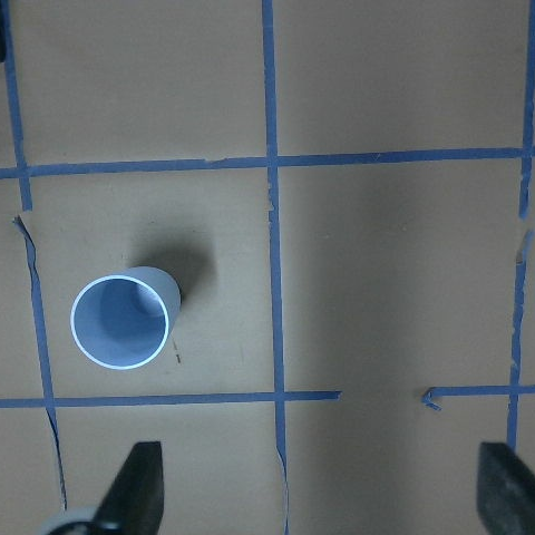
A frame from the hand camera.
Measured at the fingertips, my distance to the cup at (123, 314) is 15.0 inches.
